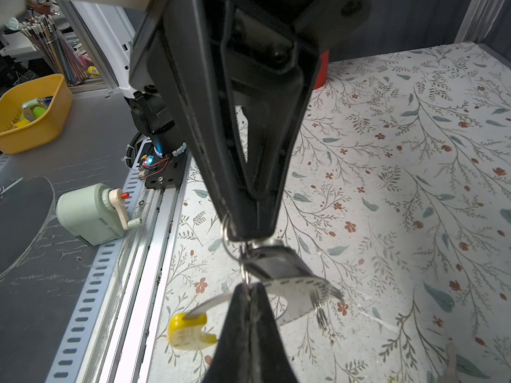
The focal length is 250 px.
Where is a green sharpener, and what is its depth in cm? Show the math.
Location: (90, 213)
Edge pixels: (88, 186), (107, 241)
Size in pixels = sqrt((107 - 88)**2 + (241 - 186)**2) = 58 px
Actual size ~ 9.0 cm
Distance from the camera = focal length * actual size / size in pixels = 250 * 9.0 / 58 = 38.8 cm
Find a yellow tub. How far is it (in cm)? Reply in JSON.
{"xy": [25, 114], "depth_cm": 68.2}
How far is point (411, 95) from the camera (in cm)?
53.3
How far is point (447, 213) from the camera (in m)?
0.356
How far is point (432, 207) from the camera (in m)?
0.366
